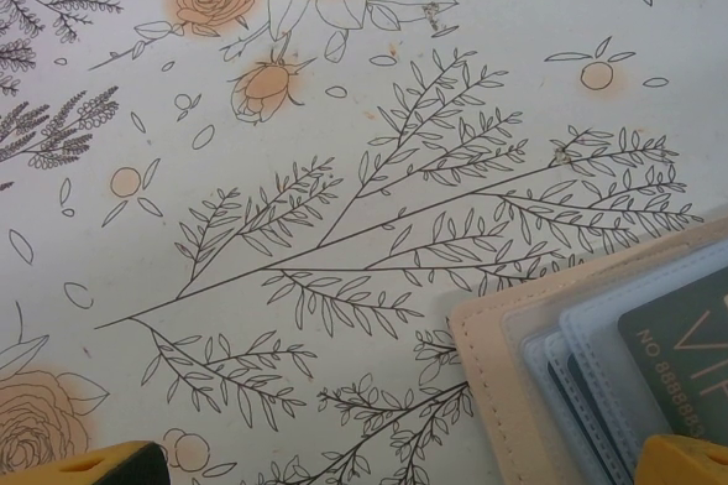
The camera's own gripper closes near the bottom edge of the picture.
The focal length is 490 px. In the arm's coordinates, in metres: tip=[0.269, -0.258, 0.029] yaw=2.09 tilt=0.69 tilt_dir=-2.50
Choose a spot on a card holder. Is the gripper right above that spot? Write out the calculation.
Card holder: at (513, 381)
Where the gripper would land: (409, 452)
Offset right in the image: about 0.025 m
Offset up in the image: about 0.016 m
Image right, in the arm's axes = (cos(yaw), sin(yaw)) = (cos(2.09), sin(2.09)) = (-0.496, 0.868)
Image up, in the arm's axes = (-sin(yaw), cos(yaw)) = (-0.868, -0.496)
Move = offset right * image right + offset up * image up = 0.025 * (-0.496, 0.868) + 0.016 * (-0.868, -0.496) = (-0.026, 0.014) m
New position = tip + move = (0.269, -0.258) + (-0.026, 0.014) = (0.243, -0.244) m
Distance to move = sqrt((-0.026)^2 + 0.014^2) = 0.030 m
Lined up (within 0.02 m)? 0.030 >= 0.02, so no
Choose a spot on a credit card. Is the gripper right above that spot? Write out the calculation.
Credit card: at (722, 356)
Where the gripper would land: (409, 452)
Offset right in the image: about 0.065 m
Offset up in the image: about 0.019 m
Image right, in the arm's axes = (cos(yaw), sin(yaw)) = (cos(2.09), sin(2.09)) = (-0.496, 0.868)
Image up, in the arm's axes = (-sin(yaw), cos(yaw)) = (-0.868, -0.496)
Move = offset right * image right + offset up * image up = 0.065 * (-0.496, 0.868) + 0.019 * (-0.868, -0.496) = (-0.049, 0.047) m
New position = tip + move = (0.269, -0.258) + (-0.049, 0.047) = (0.220, -0.211) m
Distance to move = sqrt((-0.049)^2 + 0.047^2) = 0.068 m
Lined up (within 0.02 m)? 0.068 >= 0.02, so no
